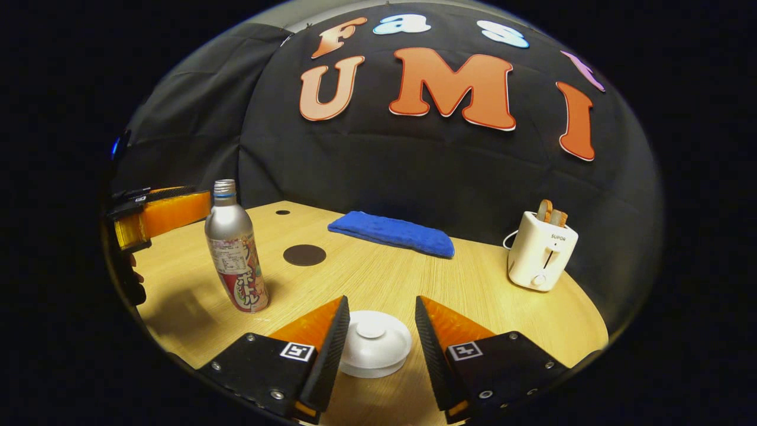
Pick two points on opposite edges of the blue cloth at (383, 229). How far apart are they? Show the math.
True span ≈ 35.8 cm
Endpoints: (337, 219), (452, 245)
Apparent span = √((452 − 337)² + (245 − 219)²) = 118 px
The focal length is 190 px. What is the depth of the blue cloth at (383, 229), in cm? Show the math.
Depth = focal length × true span / apparent span = 190 × 35.8 / 118 = 57.6 cm
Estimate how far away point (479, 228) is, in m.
0.533
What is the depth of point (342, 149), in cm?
60.8
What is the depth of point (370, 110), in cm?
51.6
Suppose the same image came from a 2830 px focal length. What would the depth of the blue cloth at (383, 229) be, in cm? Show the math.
Depth = focal length × true span / apparent span = 2830 × 35.8 / 118 = 858.6 cm
